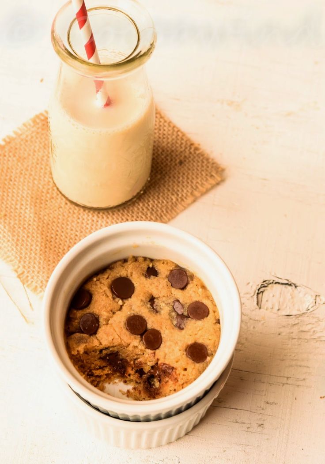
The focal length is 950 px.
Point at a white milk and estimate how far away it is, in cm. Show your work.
Pixel: (100, 141)
Edge pixels: (90, 79), (102, 207)
Span in the image = sqrt((102 - 90)^2 + (207 - 79)^2) = 129 px
Real span ≈ 6.6 cm
Depth = focal length * real span / span in the image = 950 * 6.6 / 129 = 48.6 cm
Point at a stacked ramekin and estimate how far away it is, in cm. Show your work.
Pixel: (151, 409)
Edge pixels: (137, 221), (147, 446)
Span in the image = sqrt((147 - 137)^2 + (446 - 221)^2) = 225 px
Real span ≈ 10.5 cm
Depth = focal length * real span / span in the image = 950 * 10.5 / 225 = 44.3 cm
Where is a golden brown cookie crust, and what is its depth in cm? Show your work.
Pixel: (130, 347)
Edge pixels: (67, 347), (217, 314)
Span in the image = sqrt((217 - 67)^2 + (347 - 314)^2) = 154 px
Real span ≈ 7.4 cm
Depth = focal length * real span / span in the image = 950 * 7.4 / 154 = 45.6 cm
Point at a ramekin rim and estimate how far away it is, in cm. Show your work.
Pixel: (130, 403)
Edge pixels: (127, 222), (141, 414)
Span in the image = sqrt((141 - 127)^2 + (414 - 222)^2) = 193 px
Real span ≈ 8.6 cm
Depth = focal length * real span / span in the image = 950 * 8.6 / 193 = 42.3 cm
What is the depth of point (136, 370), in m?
0.456
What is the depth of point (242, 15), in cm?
61.0
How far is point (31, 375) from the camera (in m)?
0.495
